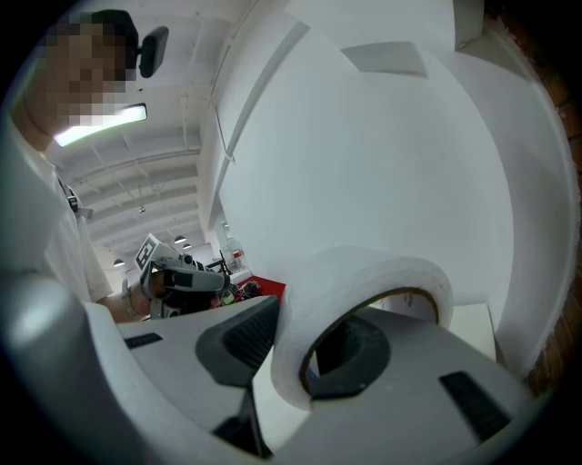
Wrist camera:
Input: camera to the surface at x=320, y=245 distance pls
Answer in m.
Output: I'd estimate 0.703m.
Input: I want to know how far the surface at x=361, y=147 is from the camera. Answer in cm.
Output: Close to 41.3cm.
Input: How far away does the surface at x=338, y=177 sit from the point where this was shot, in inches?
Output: It's 20.5in away.
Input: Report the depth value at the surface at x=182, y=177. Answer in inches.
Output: Depth: 116.1in.
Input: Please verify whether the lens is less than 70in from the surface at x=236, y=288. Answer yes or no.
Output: Yes.
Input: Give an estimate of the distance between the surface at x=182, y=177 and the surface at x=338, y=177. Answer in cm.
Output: ~414.3cm
